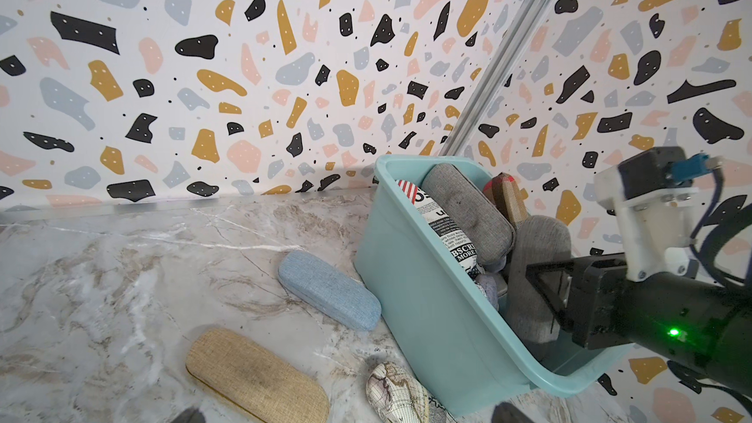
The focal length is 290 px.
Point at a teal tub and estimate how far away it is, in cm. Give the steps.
Position in the image: (474, 365)
Opposite edges: (379, 184), (545, 390)
Apparent size = sqrt((545 - 379)^2 + (390 - 184)^2) = 265 px
Actual size ≈ 26.9 cm
Depth = focal length * actual size / apparent size = 290 * 26.9 / 265 = 29.4 cm
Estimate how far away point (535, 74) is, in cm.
57.1
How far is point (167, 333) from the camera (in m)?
0.338
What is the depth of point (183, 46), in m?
0.358
